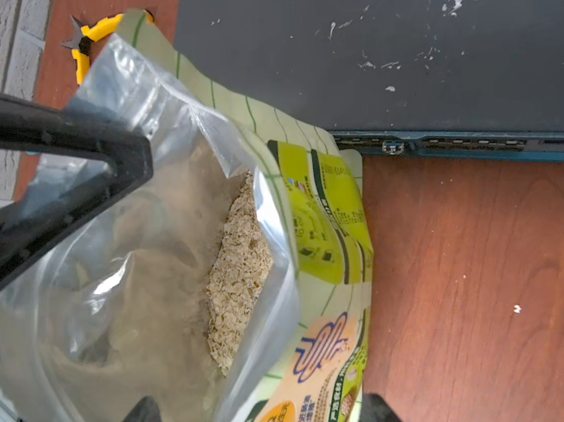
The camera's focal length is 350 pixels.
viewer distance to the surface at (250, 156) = 112 millimetres
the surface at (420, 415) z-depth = 245 millimetres
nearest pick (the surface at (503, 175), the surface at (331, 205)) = The surface at (331, 205)
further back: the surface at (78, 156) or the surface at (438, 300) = The surface at (438, 300)
